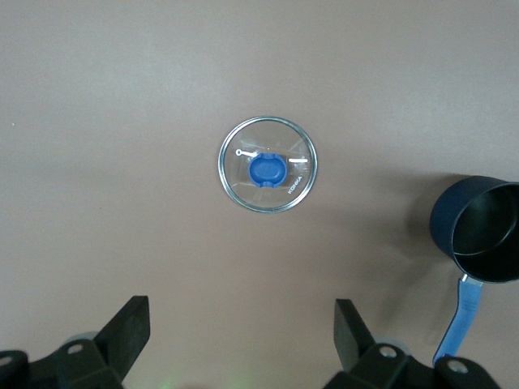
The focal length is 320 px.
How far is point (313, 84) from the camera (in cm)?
52.4
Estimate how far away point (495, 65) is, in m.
0.508
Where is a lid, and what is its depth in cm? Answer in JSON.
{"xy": [268, 160], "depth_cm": 50.1}
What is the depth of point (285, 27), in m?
0.504
